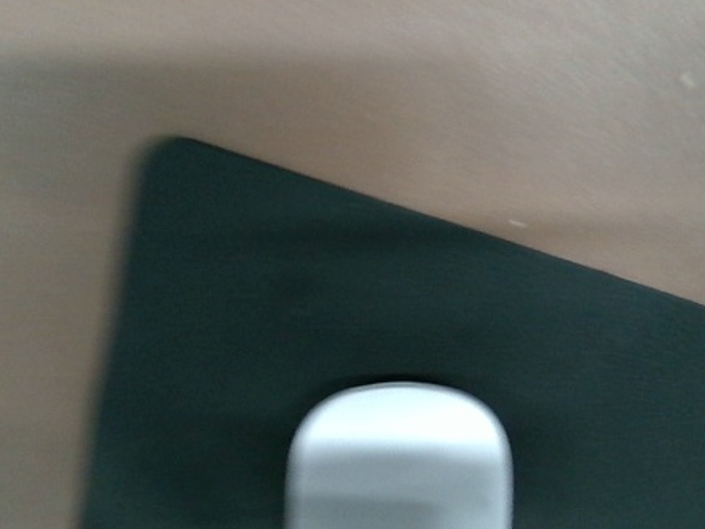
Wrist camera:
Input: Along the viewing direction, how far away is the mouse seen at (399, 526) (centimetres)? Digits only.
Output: 15.9
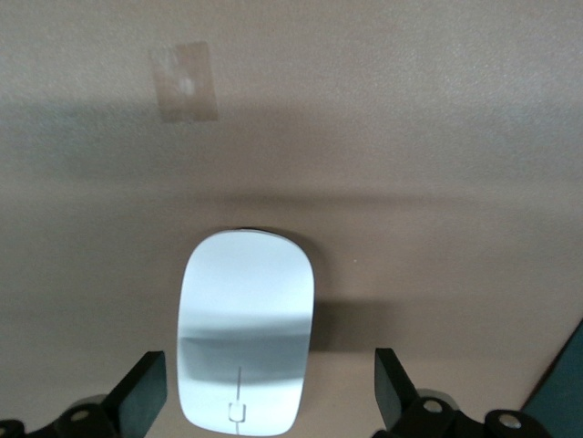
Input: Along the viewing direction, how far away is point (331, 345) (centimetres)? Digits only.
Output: 18.0
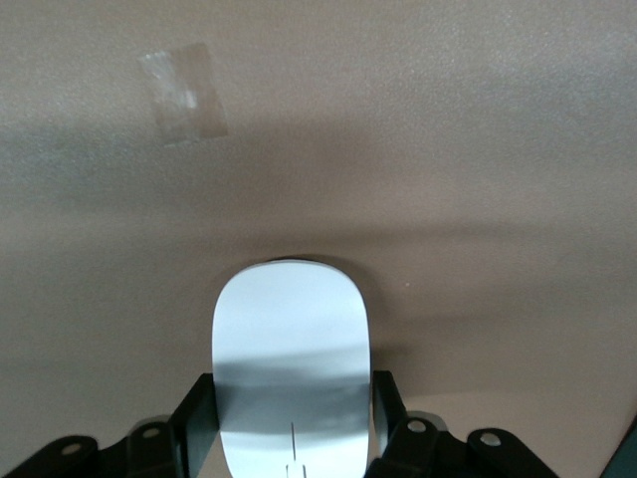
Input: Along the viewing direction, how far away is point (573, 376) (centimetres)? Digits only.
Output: 16.4
